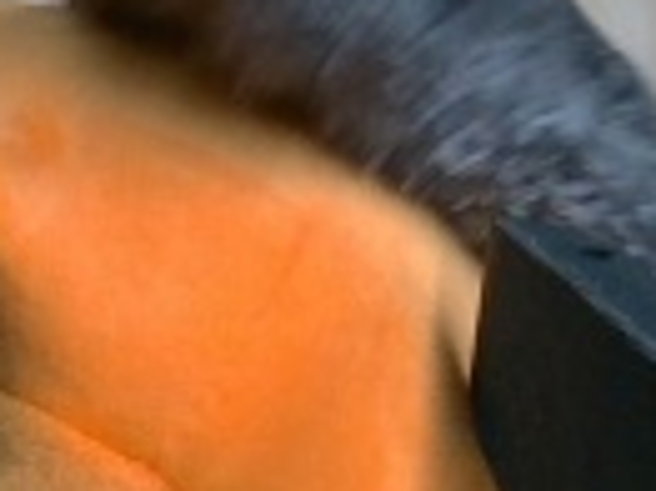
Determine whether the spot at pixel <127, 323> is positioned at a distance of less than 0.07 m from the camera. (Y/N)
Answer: N.
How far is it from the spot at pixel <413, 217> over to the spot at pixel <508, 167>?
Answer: 0.017 m.
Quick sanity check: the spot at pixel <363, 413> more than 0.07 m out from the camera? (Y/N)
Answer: Y.
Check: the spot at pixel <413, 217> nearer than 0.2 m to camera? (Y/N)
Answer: Y.
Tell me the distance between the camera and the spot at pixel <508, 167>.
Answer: 0.123 m.
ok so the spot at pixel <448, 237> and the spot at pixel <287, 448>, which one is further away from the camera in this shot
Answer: The spot at pixel <448, 237>.
